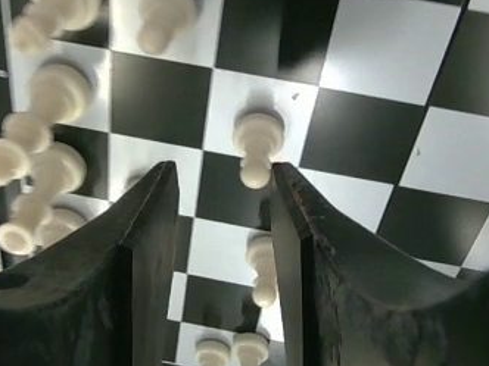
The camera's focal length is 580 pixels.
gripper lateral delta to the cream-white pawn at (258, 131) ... right 1.2 centimetres
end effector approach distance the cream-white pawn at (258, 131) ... 2.7 centimetres
